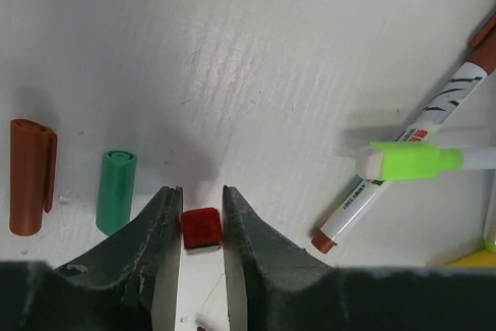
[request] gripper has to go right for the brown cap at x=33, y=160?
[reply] No.
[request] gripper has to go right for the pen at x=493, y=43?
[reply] Yes.
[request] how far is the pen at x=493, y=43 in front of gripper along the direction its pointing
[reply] About 5.1 cm, forward only.
